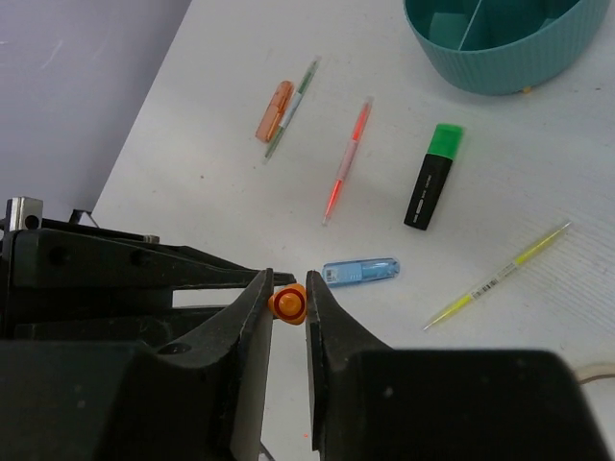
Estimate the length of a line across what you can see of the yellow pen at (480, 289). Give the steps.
Physical size ≈ 15.5 cm
Edge pixels: (425, 330), (571, 223)
Apparent size = √((571 - 425)² + (330 - 223)²) = 181 px
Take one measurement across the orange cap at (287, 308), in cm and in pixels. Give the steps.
Physical size ≈ 1.1 cm
Edge pixels: (287, 286), (287, 322)
Apparent size = 322 - 286 = 36 px
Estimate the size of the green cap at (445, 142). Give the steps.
Physical size ≈ 3.2 cm
Edge pixels: (441, 156), (451, 125)
Apparent size = √((451 - 441)² + (156 - 125)²) = 33 px
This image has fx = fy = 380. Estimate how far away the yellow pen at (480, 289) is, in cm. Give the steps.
Depth = focal length · physical size / apparent size = 380 · 15.5 / 181 = 32.5 cm
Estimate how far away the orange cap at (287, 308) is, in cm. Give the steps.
Depth = focal length · physical size / apparent size = 380 · 1.1 / 36 = 11.6 cm
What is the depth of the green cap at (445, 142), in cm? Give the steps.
Depth = focal length · physical size / apparent size = 380 · 3.2 / 33 = 36.8 cm
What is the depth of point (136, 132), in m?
0.707
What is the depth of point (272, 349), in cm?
45.5
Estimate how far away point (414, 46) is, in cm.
41.4
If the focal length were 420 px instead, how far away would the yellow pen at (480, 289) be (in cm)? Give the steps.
Depth = focal length · physical size / apparent size = 420 · 15.5 / 181 = 36.0 cm
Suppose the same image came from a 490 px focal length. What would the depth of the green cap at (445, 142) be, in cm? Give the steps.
Depth = focal length · physical size / apparent size = 490 · 3.2 / 33 = 47.5 cm
